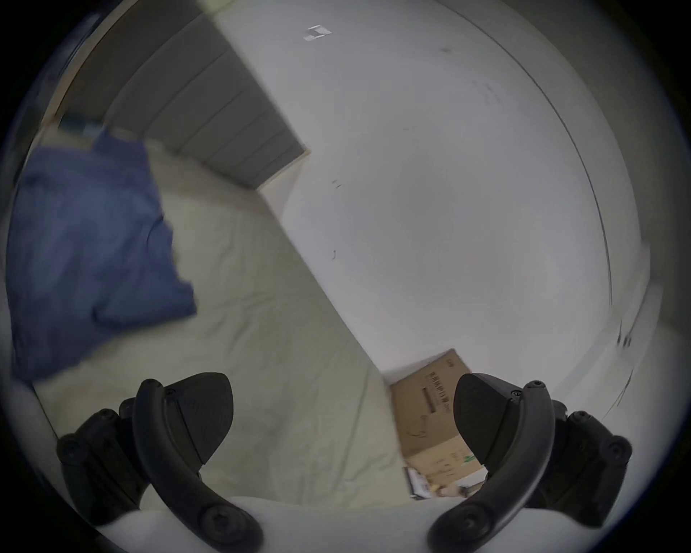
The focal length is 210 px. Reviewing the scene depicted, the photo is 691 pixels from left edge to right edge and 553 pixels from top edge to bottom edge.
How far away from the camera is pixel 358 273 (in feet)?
3.798

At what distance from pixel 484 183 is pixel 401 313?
3.213 feet

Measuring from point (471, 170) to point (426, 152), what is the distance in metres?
0.304

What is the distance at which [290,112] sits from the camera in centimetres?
101.8

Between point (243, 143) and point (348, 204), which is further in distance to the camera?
point (348, 204)

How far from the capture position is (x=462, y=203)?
104.2 centimetres

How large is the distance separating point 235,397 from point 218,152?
0.798 m

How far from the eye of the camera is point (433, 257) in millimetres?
1110

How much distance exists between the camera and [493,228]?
1.044 metres

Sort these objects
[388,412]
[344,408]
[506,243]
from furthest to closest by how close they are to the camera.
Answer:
[506,243] > [388,412] > [344,408]

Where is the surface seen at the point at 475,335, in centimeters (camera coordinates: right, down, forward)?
(86.8, 39.7, 116.0)

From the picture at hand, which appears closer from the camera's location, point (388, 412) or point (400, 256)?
point (388, 412)

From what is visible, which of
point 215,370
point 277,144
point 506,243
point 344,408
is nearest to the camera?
point 215,370

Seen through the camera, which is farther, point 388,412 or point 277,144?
point 388,412

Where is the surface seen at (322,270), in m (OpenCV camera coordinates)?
(-0.132, -0.034, 1.169)

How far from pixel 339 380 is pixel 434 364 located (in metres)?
0.809

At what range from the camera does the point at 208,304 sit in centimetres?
36.1

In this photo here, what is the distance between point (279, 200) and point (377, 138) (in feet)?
2.253

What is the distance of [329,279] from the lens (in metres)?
1.175

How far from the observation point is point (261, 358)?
415 mm

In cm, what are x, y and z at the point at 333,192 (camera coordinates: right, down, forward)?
(-6.7, -47.3, 109.5)

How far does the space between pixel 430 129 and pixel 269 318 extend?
133.4 centimetres

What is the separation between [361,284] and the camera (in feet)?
3.826
